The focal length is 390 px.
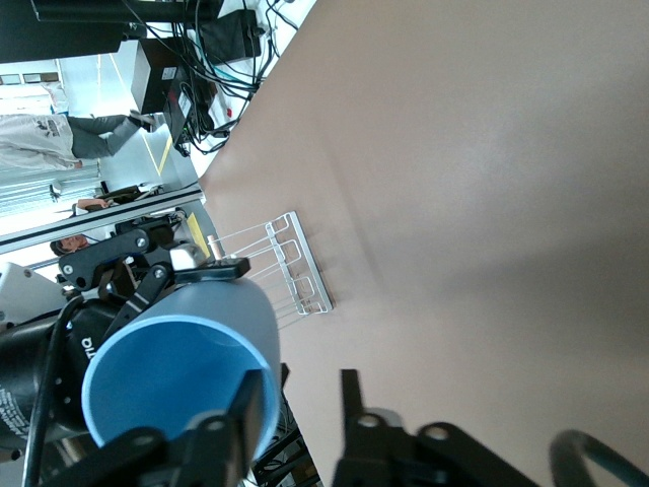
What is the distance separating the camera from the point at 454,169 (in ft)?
1.656

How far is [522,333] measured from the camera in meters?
0.496

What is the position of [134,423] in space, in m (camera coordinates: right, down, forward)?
(-0.087, 0.081, 0.176)

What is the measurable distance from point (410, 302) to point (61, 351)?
0.514 meters

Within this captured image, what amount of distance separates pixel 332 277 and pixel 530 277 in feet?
1.376

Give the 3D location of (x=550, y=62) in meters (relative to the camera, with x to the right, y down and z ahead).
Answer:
(0.219, -0.179, 0.381)

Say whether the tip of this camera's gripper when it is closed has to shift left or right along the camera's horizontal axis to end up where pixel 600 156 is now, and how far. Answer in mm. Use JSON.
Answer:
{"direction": "right", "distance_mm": 272}

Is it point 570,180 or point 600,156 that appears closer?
point 600,156

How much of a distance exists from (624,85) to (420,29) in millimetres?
238

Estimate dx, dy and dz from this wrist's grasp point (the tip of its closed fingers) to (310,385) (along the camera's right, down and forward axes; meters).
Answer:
(-0.033, 0.319, 0.898)

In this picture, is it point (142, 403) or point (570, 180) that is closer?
point (142, 403)

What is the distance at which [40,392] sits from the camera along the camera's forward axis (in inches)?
8.40

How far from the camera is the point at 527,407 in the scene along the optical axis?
0.524 meters

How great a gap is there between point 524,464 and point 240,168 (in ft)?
2.749

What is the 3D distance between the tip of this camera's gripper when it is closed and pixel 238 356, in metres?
0.076

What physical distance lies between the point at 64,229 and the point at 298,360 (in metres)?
0.701

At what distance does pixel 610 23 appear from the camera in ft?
1.104

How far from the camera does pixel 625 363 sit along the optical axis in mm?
409

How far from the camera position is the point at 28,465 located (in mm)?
200

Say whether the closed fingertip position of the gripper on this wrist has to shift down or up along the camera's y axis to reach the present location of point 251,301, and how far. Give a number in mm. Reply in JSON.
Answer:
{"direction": "up", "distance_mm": 32}

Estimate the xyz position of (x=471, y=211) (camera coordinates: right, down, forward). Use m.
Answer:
(0.185, -0.043, 0.504)

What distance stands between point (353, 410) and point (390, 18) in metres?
0.524

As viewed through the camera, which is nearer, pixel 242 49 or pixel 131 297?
pixel 131 297

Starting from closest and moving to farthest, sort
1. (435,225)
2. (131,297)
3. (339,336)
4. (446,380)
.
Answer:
(131,297)
(435,225)
(446,380)
(339,336)

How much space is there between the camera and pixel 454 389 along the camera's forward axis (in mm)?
626

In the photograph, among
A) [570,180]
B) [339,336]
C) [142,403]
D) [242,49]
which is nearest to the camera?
[142,403]

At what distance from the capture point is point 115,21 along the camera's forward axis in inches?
30.39
